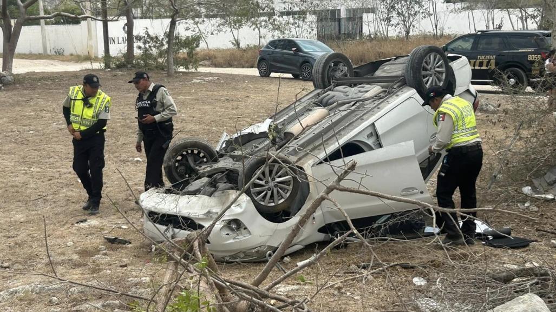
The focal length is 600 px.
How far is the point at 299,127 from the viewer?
579 cm

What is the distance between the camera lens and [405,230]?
5750mm

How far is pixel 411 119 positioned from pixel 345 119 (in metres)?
0.69

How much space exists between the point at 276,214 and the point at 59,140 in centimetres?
660

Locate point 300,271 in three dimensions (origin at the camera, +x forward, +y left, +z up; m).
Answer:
(5.23, -0.19, -1.01)

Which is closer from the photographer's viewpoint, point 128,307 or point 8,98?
point 128,307

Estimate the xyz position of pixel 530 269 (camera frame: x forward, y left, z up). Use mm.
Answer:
(4078, -1716, -770)

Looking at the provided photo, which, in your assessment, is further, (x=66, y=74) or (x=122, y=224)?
(x=66, y=74)

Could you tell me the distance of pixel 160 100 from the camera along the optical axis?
7059 millimetres

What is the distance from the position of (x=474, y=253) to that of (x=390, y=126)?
1507mm

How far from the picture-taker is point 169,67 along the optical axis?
19.4 metres

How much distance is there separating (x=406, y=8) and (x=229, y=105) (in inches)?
744

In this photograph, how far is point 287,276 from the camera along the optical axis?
3471mm

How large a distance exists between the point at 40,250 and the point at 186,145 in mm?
1790

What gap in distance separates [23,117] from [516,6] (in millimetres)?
17460

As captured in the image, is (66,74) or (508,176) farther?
(66,74)

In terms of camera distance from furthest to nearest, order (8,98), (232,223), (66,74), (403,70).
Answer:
(66,74)
(8,98)
(403,70)
(232,223)

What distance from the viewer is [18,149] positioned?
1014cm

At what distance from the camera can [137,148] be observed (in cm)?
743

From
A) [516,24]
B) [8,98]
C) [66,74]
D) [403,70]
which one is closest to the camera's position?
[403,70]

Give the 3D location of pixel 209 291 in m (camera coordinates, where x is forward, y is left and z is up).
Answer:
(3.60, 0.41, -0.81)

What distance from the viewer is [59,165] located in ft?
30.3

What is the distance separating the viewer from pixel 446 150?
566cm
